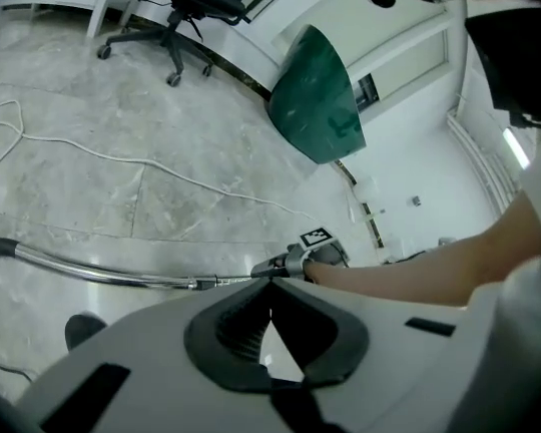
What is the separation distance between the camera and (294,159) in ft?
3.521

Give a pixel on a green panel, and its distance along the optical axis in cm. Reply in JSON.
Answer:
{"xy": [314, 89], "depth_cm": 74.6}

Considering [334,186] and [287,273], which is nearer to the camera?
[287,273]

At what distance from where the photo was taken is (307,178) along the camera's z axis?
1.095 metres

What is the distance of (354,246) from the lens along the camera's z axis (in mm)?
1340

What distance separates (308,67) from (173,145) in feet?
2.940

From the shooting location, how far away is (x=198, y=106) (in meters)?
0.545

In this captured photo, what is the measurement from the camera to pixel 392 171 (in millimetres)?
2452

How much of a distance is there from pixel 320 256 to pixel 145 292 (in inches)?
14.07

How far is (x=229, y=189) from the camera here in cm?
51.1

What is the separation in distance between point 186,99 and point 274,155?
0.550 metres

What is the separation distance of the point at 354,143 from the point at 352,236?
87.4 centimetres

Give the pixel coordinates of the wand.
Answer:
(112,274)

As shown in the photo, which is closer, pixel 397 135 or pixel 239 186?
pixel 239 186

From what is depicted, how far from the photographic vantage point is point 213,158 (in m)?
0.507

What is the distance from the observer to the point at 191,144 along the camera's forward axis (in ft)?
1.490

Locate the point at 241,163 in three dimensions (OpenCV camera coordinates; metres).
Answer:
(-0.121, -0.223, 0.611)

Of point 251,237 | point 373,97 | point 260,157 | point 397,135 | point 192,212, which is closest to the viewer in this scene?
point 192,212

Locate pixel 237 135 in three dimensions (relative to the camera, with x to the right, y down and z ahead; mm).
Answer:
(-160, -397, 675)
